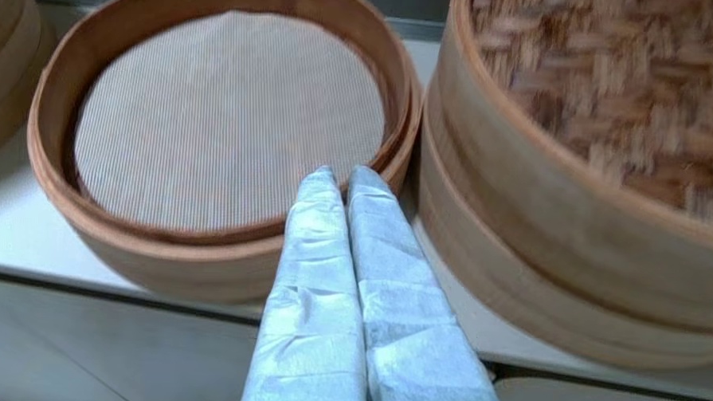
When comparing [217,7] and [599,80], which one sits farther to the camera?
[217,7]

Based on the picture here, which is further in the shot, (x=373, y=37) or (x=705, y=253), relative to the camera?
(x=373, y=37)

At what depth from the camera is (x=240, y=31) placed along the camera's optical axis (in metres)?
0.415

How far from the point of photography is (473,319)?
0.332m

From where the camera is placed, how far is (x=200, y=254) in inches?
10.85

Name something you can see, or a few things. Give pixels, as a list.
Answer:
- beige mesh liner (226, 112)

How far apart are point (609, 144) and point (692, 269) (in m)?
0.063

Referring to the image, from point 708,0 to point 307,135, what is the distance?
24.3 cm

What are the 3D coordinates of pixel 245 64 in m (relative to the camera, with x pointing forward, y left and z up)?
(0.396, 0.088, 0.107)

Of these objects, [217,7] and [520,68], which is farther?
[217,7]

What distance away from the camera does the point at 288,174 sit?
0.342 meters

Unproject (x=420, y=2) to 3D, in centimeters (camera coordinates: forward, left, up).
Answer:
(49.7, -6.0, 18.9)

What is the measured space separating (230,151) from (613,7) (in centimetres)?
24.6

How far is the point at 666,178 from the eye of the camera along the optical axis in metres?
0.238

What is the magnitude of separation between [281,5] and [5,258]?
28.9cm

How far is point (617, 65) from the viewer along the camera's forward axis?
0.895 feet

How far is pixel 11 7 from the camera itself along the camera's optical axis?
37.1cm

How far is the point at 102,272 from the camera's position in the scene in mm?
336
